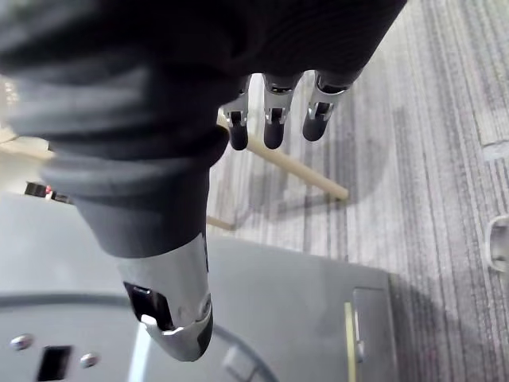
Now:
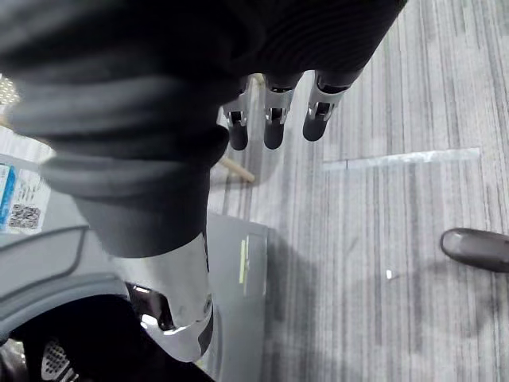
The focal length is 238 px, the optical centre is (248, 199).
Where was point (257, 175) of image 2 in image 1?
[351, 188]
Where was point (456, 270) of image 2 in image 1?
out of view
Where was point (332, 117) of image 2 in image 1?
[482, 69]
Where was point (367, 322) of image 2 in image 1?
out of view
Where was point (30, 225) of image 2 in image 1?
out of view
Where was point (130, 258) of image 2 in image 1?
on the gripper
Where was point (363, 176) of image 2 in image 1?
out of view
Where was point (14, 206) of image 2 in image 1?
out of view
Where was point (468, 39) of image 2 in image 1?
out of view
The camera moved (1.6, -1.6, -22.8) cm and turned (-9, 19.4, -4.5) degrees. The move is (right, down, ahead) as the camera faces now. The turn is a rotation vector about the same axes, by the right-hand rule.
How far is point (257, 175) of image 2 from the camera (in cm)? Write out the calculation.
Match in image 1: (351, 188)
Lens distortion: small
Corrected for the turn = (351, 188) rotated by (9, -19.4, 4.5) degrees = (267, 157)
Disparity in y = 157 - 175 = -18 px
Pixels from centre = 157 - 199 = -42 px
Depth = (focal length * move down - pixels from centre * move ahead) / disparity = (238 * (-1.6) - (-42) * (-22.8)) / (-18) = (-380.8 - 957.6) / (-18) = -1338.4 / (-18) = 74.4 cm
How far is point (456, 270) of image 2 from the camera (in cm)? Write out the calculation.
Match in image 1: out of view, so can't triangulate
Depth: about 46.9 cm
